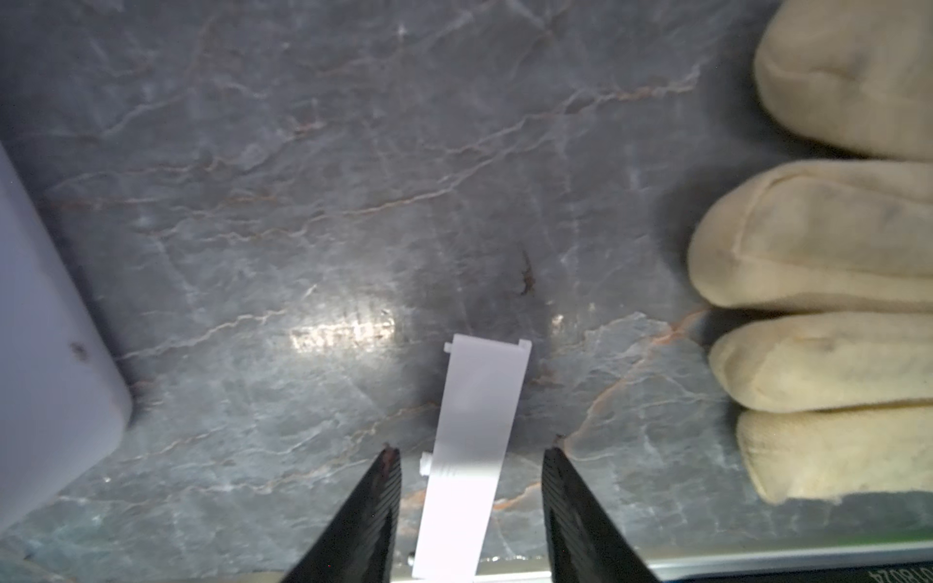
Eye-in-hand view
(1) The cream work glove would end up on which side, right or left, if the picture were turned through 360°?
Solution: Right
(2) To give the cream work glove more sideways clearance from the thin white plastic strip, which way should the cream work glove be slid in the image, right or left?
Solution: Right
